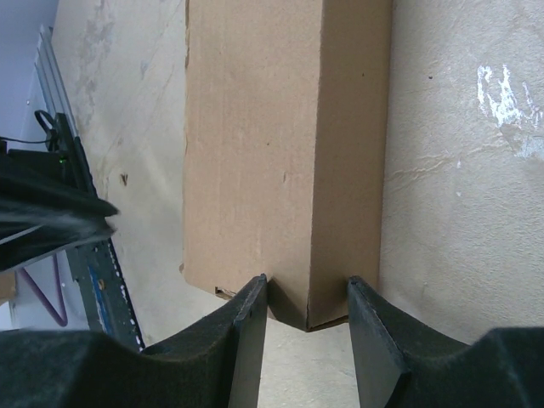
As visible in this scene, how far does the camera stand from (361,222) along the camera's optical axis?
0.502 ft

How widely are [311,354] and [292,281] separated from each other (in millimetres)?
85

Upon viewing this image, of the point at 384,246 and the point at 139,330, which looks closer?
the point at 384,246

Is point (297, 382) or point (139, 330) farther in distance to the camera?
point (139, 330)

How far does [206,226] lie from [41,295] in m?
0.60

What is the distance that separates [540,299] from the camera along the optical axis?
0.12 meters

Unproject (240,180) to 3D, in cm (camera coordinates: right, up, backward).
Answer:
(-1.4, 1.0, -16.5)

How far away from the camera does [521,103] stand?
124 mm

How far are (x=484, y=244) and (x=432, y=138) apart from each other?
48mm

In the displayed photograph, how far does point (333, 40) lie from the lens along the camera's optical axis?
13.2 centimetres

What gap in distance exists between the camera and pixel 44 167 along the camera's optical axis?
49.9 centimetres

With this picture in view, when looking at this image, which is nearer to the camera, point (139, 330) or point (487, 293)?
point (487, 293)

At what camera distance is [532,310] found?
120 mm

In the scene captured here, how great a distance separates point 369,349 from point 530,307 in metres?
0.07

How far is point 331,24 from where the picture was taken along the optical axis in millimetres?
131

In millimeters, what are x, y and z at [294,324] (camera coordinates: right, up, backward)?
(9, -45, -138)

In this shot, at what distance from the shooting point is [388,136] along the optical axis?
0.17m

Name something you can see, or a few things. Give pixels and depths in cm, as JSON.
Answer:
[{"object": "paper box", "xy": [286, 127], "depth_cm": 14.2}]
